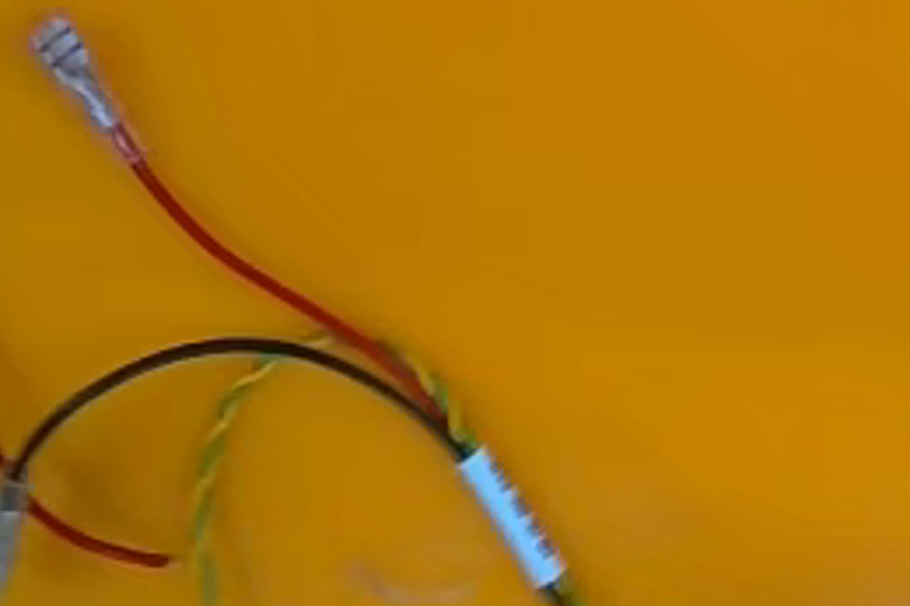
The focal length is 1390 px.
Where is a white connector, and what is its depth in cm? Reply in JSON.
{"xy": [61, 50], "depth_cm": 18.9}
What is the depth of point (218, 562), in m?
0.21
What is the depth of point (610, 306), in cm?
19.7
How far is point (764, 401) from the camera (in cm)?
20.0
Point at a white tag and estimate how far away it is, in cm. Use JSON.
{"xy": [540, 562], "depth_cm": 20.6}
